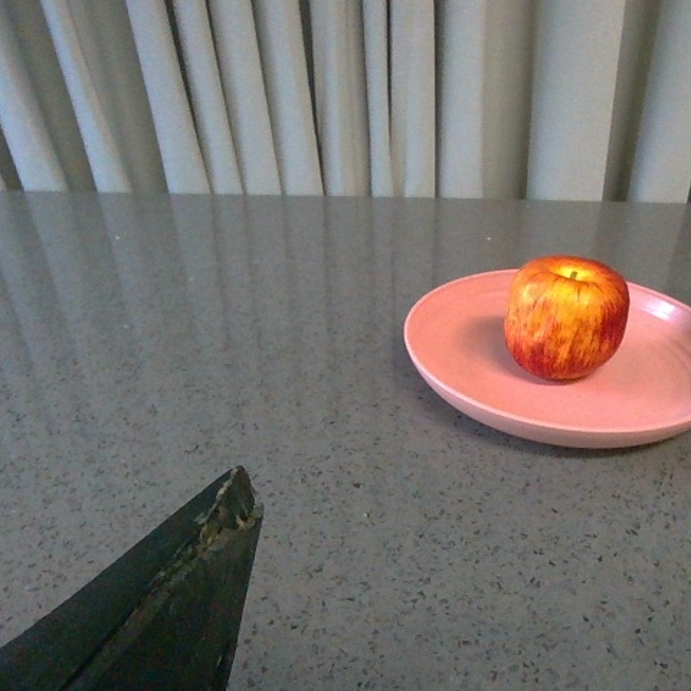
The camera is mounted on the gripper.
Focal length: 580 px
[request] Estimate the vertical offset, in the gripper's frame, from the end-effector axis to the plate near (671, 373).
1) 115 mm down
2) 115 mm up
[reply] 1
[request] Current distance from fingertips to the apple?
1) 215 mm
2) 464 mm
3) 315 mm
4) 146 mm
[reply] 1
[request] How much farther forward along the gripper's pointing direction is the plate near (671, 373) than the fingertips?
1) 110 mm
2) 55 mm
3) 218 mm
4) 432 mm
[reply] 3
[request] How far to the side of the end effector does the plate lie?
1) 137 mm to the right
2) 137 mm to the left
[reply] 1
